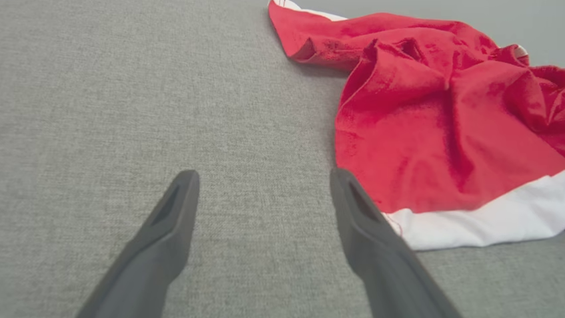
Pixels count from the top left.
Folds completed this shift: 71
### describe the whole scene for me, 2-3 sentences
The view looks down on a grey, woven-looking surface with a bunched-up red cloth trimmed in white on the right. Two dark gripper fingers reach in from the bottom edge, spread apart with nothing between them. The left side of the surface is empty.

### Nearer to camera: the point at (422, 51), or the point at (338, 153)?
the point at (338, 153)

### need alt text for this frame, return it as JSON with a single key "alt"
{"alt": "Crumpled red fabric with white edging on a grey textured surface, with two dark gripper fingers in the foreground"}

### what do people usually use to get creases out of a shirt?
An iron or a steamer

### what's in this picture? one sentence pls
A rumpled piece of red and white fabric lies on a grey textured surface in front of two dark gripper fingers.

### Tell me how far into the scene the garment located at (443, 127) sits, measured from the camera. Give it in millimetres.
220 millimetres

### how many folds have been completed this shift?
71 folds have been completed this shift.

